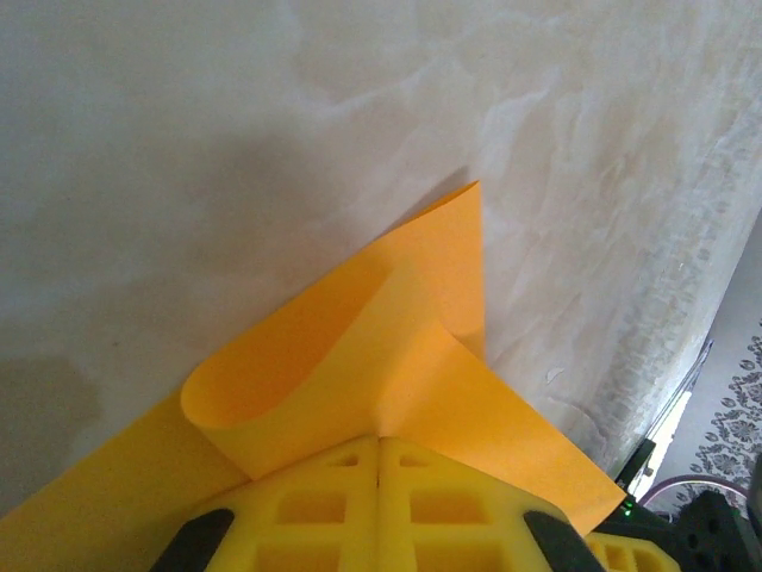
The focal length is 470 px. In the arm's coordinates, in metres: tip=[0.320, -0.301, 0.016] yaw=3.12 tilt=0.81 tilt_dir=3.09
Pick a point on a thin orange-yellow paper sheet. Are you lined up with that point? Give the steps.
Thin orange-yellow paper sheet: pixel (374, 352)
Spot straight below the gripper: (371, 456)
Error right in the picture ≈ -0.002 m
Error up in the picture ≈ 0.028 m
Picture right, in the arm's axes = (cos(yaw), sin(yaw)) = (cos(3.12), sin(3.12)) = (-1.000, 0.022)
Picture up, in the arm's axes = (-sin(yaw), cos(yaw)) = (-0.022, -1.000)
Move = error right × picture right + error up × picture up = -0.002 × (-1.000, 0.022) + 0.028 × (-0.022, -1.000) = (0.001, -0.028) m
Target = tip + move = (0.320, -0.301) + (0.001, -0.028) = (0.321, -0.329) m
Length of the move = √(0.001² + (-0.028)²) = 0.028 m
Lined up (within 0.02 m)? 0.028 ≥ 0.02, so no
